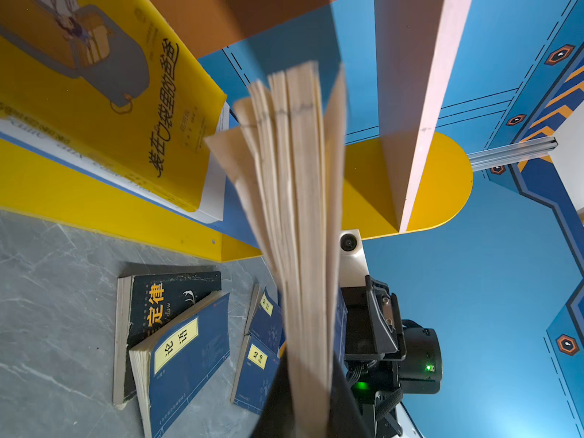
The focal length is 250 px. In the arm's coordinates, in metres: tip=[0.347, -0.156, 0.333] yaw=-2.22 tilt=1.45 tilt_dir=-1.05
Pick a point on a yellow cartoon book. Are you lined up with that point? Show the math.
Yellow cartoon book: pixel (90, 70)
Spot straight below the gripper: left of the image
Error right in the image ≈ -0.076 m, after correcting for the viewing angle (in raw pixels, the point is right of the landing spot)
Error up in the image ≈ 0.161 m
Image right, in the arm's axes = (cos(yaw), sin(yaw)) = (cos(-2.22), sin(-2.22)) = (-0.605, -0.797)
Image up, in the arm's axes = (-sin(yaw), cos(yaw)) = (0.797, -0.605)
Move = error right × image right + error up × image up = -0.076 × (-0.605, -0.797) + 0.161 × (0.797, -0.605) = (0.174, -0.037) m
Target = tip + move = (0.347, -0.156) + (0.174, -0.037) = (0.521, -0.193) m
Length of the move = √(0.174² + (-0.037)²) = 0.178 m
Lined up (within 0.02 m)? 0.178 ≥ 0.02, so no
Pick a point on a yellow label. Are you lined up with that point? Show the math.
Yellow label: pixel (180, 338)
Spot straight below the gripper: left of the image
Error right in the image ≈ 0.237 m
Error up in the image ≈ 0.087 m
Image right, in the arm's axes = (cos(yaw), sin(yaw)) = (cos(-2.22), sin(-2.22)) = (-0.605, -0.797)
Image up, in the arm's axes = (-sin(yaw), cos(yaw)) = (0.797, -0.605)
Move = error right × image right + error up × image up = 0.237 × (-0.605, -0.797) + 0.087 × (0.797, -0.605) = (-0.074, -0.242) m
Target = tip + move = (0.347, -0.156) + (-0.074, -0.242) = (0.273, -0.398) m
Length of the move = √((-0.074)² + (-0.242)²) = 0.253 m
Lined up (within 0.02 m)? 0.253 ≥ 0.02, so no
